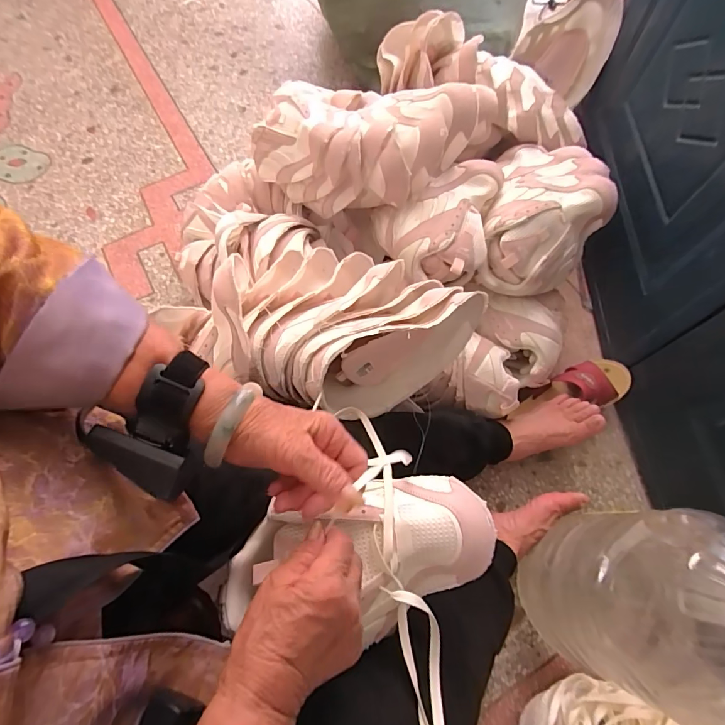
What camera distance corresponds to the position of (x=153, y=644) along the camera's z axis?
27.1 centimetres

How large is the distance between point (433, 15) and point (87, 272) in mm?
746

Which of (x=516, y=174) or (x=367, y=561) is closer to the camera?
(x=367, y=561)

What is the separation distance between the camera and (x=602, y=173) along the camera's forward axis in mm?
628

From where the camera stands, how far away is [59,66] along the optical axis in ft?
3.732

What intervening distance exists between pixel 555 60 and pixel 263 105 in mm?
709

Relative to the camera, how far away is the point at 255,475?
14.37 inches

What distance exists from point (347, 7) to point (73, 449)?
40.51 inches

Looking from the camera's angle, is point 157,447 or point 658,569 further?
point 658,569

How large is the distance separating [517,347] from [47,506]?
0.623m

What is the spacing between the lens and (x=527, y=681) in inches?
23.77

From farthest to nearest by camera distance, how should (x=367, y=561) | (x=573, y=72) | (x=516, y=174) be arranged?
(x=573, y=72), (x=516, y=174), (x=367, y=561)

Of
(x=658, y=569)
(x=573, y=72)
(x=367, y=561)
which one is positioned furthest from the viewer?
(x=573, y=72)

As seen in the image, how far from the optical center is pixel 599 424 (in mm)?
630

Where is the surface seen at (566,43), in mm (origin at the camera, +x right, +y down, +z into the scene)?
(393, -613, 793)

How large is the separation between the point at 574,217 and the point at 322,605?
2.054 feet

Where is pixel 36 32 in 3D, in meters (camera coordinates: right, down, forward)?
(-0.938, -0.951, 1.187)

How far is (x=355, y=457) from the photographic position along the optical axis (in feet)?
1.051

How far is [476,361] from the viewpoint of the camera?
2.128 ft

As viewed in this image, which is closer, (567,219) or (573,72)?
(567,219)

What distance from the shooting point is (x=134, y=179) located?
0.987 m

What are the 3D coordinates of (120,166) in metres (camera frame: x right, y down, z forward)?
(-0.591, -0.478, 1.008)

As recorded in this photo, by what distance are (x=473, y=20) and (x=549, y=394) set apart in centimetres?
83.2
